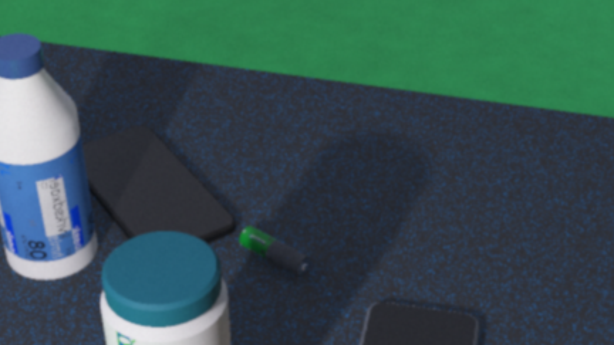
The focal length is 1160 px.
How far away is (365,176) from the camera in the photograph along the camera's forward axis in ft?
2.754

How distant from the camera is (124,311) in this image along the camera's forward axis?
539mm

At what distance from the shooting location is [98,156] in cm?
84.4

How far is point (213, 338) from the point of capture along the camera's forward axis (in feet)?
1.828

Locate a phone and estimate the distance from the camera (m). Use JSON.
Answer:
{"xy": [151, 188], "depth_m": 0.815}

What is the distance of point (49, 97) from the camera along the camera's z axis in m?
0.692
